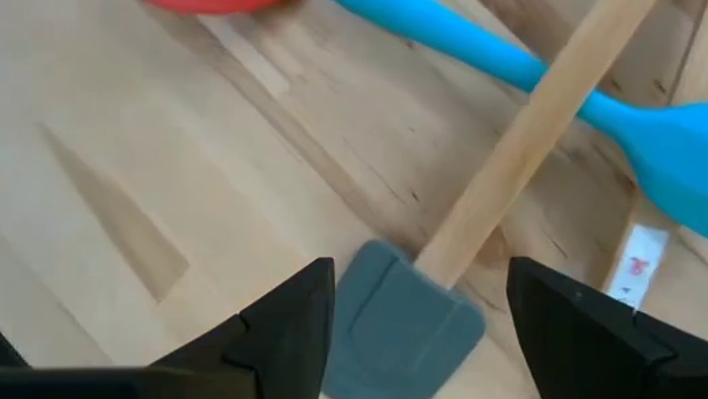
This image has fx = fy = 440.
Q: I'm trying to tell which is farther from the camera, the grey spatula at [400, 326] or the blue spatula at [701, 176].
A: grey spatula
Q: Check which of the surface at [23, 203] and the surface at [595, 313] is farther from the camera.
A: surface at [23, 203]
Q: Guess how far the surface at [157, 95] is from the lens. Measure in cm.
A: 22.2
